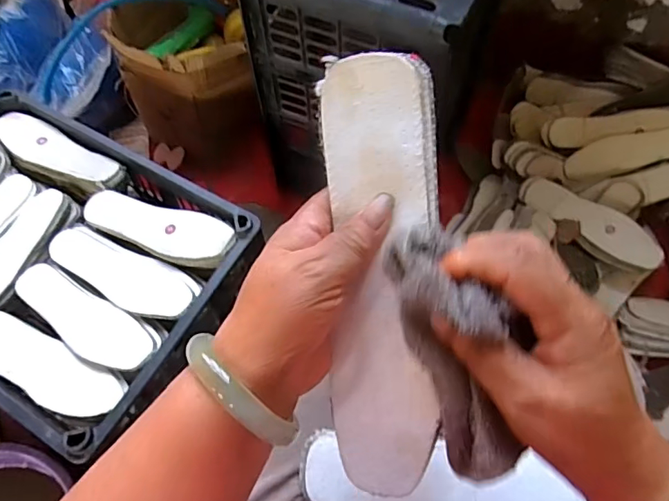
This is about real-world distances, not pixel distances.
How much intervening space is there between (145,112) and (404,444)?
918 millimetres

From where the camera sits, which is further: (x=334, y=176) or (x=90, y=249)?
(x=90, y=249)

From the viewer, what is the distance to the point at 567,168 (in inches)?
37.40

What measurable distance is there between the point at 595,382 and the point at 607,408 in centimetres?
1.1

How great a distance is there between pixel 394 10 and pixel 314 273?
424 millimetres

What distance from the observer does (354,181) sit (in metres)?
0.273

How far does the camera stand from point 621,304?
874 millimetres

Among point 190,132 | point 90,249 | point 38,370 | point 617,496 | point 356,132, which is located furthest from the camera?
point 190,132

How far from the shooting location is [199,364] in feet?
0.831

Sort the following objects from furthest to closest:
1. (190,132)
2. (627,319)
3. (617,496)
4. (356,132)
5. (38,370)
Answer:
(190,132)
(627,319)
(38,370)
(356,132)
(617,496)

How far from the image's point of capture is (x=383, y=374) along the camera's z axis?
27.5 centimetres

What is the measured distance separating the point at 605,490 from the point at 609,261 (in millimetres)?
735

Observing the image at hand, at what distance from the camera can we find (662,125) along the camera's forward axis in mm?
927

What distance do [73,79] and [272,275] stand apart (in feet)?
2.904

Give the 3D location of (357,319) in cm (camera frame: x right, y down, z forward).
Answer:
(1.3, 3.8, 28.0)

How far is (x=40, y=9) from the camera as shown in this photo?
0.893m

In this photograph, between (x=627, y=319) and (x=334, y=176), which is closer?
(x=334, y=176)

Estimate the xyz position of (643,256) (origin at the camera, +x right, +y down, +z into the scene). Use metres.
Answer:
(0.508, 0.010, 0.847)

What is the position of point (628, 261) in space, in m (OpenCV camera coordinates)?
(0.488, 0.018, 0.852)

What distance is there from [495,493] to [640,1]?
3.066ft

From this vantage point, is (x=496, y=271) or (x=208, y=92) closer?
(x=496, y=271)

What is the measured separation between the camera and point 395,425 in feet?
0.882

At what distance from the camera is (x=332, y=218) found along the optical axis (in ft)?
0.916
